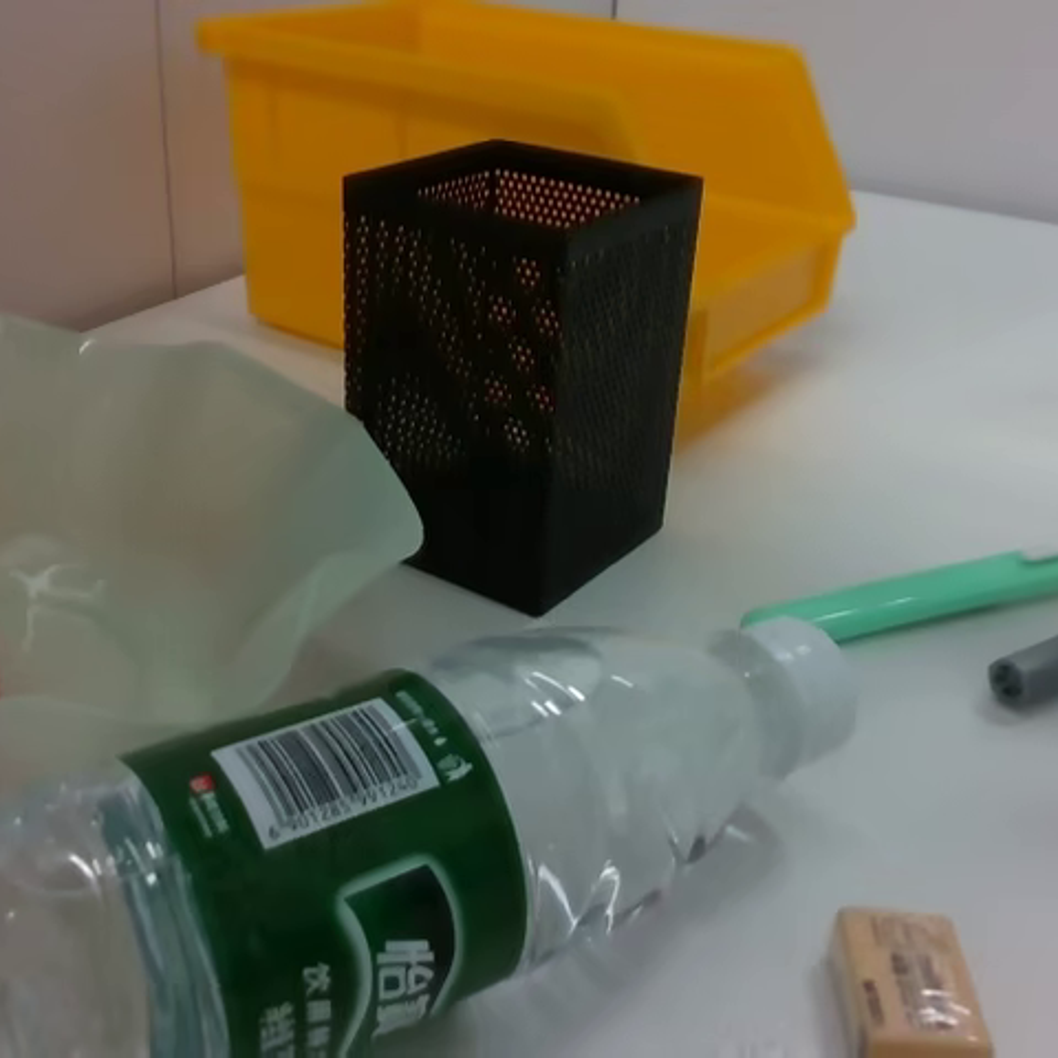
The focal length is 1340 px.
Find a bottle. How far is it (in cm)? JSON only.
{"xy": [395, 862], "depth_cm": 20.8}
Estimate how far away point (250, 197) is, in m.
0.53
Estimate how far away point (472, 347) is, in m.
0.35
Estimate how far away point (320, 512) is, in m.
0.34
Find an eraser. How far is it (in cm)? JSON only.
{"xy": [911, 979], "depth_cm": 24.2}
